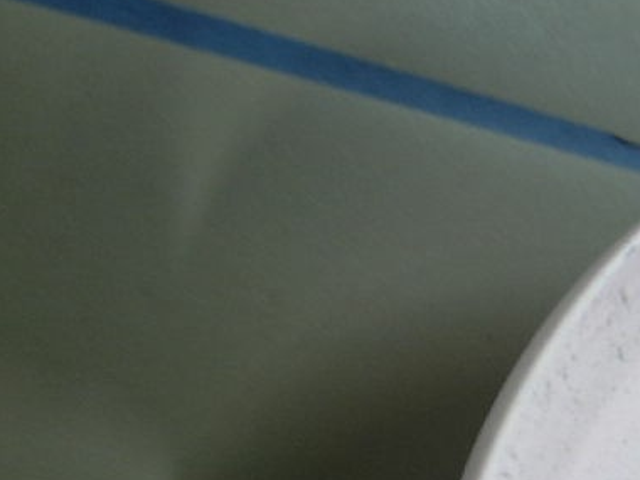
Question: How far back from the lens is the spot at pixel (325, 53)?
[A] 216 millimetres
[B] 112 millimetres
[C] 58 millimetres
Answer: A

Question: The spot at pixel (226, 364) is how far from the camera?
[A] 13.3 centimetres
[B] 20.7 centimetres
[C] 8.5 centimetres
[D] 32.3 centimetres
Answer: B

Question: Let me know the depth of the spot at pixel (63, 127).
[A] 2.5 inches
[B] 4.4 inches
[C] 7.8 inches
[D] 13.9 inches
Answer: C

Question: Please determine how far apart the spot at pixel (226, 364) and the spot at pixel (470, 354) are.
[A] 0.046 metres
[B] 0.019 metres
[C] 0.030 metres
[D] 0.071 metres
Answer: D

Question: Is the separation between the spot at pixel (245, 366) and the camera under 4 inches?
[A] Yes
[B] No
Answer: B

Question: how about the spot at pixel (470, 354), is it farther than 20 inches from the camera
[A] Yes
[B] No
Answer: B

